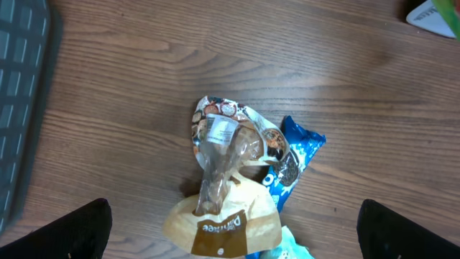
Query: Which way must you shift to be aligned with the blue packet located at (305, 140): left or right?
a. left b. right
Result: b.
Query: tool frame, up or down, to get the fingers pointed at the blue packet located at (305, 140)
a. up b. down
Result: b.
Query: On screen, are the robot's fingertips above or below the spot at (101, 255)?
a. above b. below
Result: a.
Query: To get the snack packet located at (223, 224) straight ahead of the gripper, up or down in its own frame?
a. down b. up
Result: a.
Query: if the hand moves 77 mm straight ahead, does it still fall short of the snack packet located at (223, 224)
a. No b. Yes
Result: b.
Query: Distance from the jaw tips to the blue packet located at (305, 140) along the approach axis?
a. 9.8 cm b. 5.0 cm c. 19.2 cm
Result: c.
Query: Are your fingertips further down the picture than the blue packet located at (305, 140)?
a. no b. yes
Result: b.
